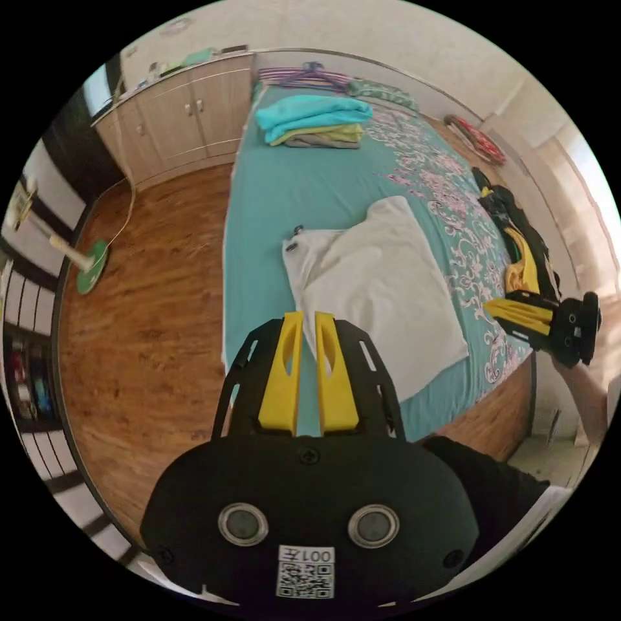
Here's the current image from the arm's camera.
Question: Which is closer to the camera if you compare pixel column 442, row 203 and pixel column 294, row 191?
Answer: pixel column 294, row 191

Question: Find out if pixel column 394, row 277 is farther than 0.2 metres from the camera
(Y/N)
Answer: Y

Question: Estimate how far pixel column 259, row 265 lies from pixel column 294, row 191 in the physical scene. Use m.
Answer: 0.22

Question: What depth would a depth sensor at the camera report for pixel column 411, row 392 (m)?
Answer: 0.30

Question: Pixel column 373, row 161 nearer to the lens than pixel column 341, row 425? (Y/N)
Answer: N

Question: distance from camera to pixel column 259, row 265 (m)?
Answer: 0.33

